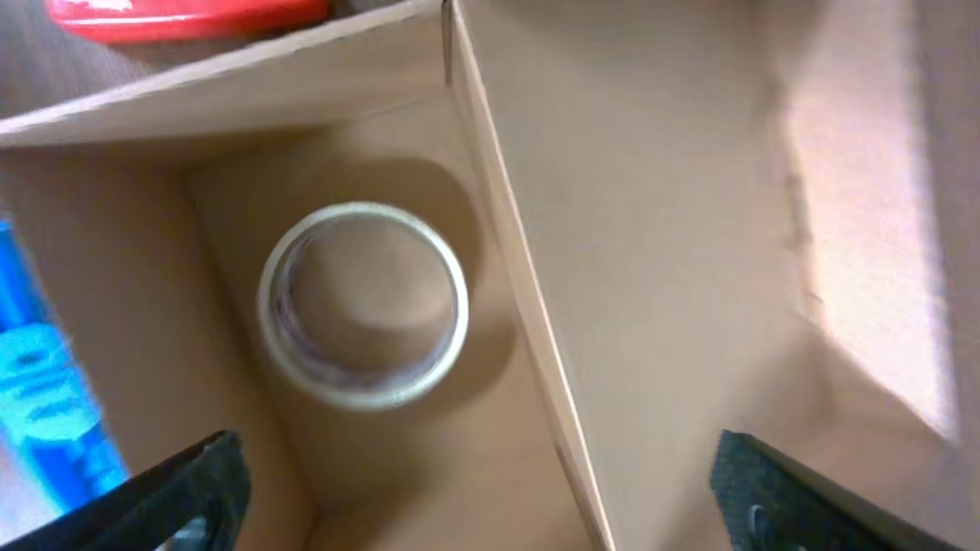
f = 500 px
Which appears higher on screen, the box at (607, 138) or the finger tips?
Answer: the box at (607, 138)
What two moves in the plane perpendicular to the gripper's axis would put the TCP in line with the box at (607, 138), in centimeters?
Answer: 3.8 to the right, 4.5 up
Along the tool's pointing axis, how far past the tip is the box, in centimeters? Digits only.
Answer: 9.1
